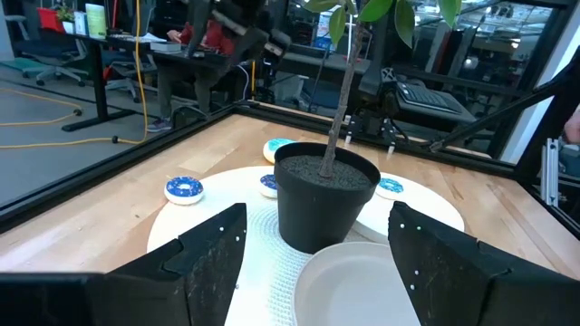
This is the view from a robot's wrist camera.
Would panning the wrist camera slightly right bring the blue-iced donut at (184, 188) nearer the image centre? no
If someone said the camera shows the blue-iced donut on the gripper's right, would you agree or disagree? disagree
